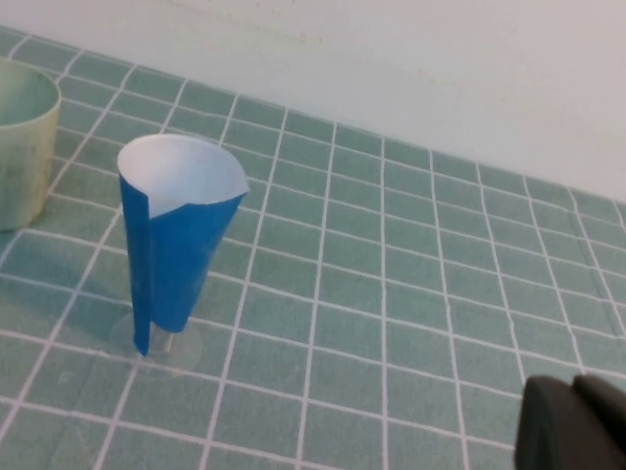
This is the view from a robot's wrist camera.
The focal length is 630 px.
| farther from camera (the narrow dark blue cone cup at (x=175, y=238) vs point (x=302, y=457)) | Point (x=302, y=457) |
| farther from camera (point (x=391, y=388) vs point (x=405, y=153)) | Point (x=405, y=153) |
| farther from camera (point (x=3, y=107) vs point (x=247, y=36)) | Point (x=247, y=36) |
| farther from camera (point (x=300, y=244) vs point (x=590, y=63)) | Point (x=590, y=63) |
